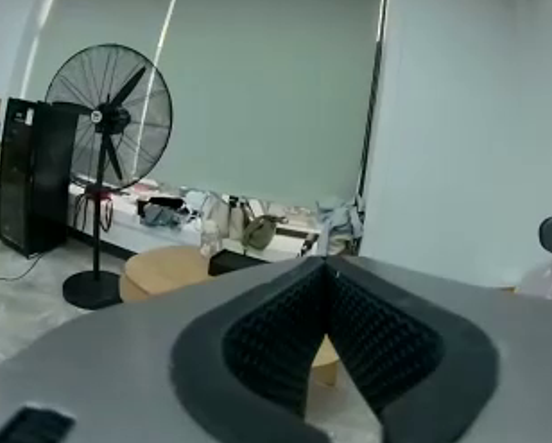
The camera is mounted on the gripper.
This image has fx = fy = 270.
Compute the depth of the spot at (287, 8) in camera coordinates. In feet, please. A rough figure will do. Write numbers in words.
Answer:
five feet
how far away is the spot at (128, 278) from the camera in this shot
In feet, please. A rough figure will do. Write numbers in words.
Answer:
four feet
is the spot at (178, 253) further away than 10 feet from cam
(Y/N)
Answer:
N
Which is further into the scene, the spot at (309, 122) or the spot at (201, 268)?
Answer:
the spot at (309, 122)
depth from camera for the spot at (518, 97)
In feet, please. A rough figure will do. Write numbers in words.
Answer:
four feet
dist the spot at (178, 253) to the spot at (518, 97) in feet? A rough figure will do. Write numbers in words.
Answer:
eight feet
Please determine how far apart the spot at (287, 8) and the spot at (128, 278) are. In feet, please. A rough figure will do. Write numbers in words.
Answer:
six feet
